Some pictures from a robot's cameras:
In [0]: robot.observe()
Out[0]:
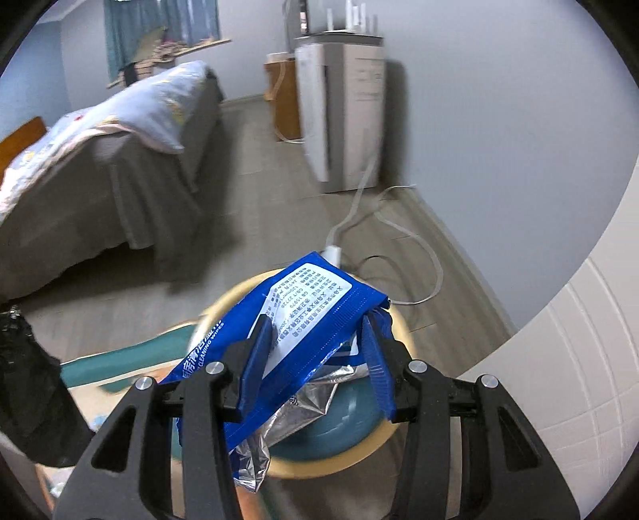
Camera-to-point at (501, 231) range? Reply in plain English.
Roughly 43.0 cm from the viewpoint.
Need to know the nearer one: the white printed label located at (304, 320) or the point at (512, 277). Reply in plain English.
The closer one is the white printed label located at (304, 320).
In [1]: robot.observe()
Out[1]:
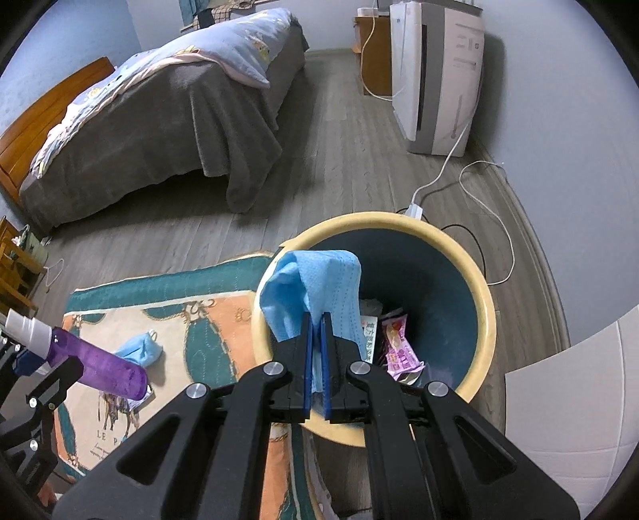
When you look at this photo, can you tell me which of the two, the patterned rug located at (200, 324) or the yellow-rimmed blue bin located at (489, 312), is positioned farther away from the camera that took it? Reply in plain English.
The patterned rug is more distant.
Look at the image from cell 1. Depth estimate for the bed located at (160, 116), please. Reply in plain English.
Roughly 49.0 cm.
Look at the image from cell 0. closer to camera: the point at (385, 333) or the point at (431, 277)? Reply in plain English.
Closer: the point at (385, 333)
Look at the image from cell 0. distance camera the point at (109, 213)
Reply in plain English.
About 49.8 cm from the camera.
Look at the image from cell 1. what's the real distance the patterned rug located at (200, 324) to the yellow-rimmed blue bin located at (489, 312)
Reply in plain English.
My estimate is 33.1 cm.
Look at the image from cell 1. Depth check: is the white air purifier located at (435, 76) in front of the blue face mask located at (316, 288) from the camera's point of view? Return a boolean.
false
